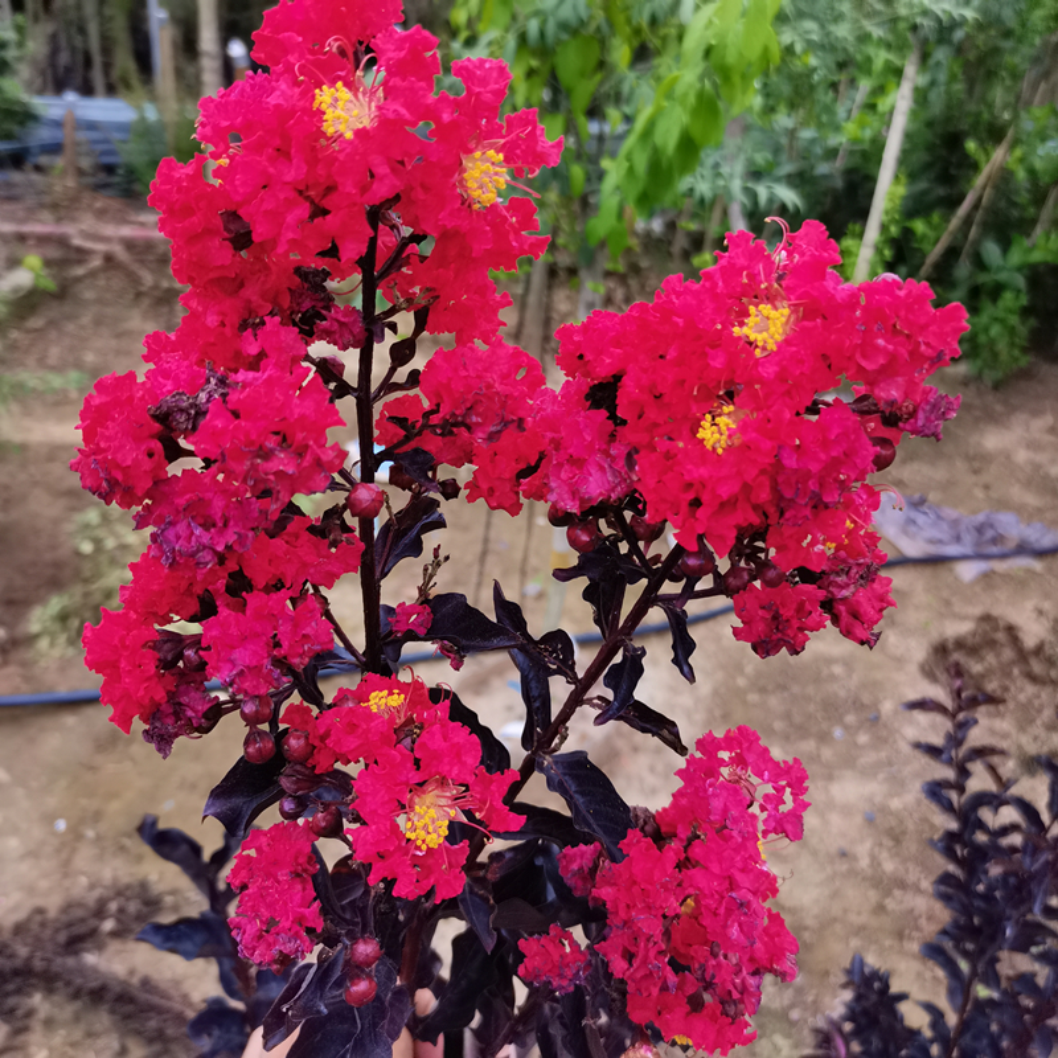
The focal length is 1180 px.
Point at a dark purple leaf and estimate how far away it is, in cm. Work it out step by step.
Location: (589, 798)
Endpoints: (553, 754), (623, 857)
Apparent size = √((623 - 553)² + (857 - 754)²) = 125 px
True size ≈ 4.2 cm
Distance = focal length · true size / apparent size = 1180 · 4.2 / 125 = 39.6 cm
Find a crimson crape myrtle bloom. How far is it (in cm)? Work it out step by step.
Location: (721, 423)
Endpoints: (380, 419), (951, 415)
Apparent size = √((951 - 380)² + (419 - 415)²) = 571 px
True size ≈ 15.9 cm
Distance = focal length · true size / apparent size = 1180 · 15.9 / 571 = 32.9 cm
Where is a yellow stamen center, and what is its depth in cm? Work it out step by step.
Location: (345, 107)
Endpoints: (314, 109), (377, 102)
Apparent size = √((377 - 314)² + (109 - 102)²) = 63 px
True size ≈ 1.7 cm
Distance = focal length · true size / apparent size = 1180 · 1.7 / 63 = 31.8 cm
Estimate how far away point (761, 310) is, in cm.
32.1
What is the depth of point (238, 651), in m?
0.33
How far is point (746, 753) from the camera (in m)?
0.40
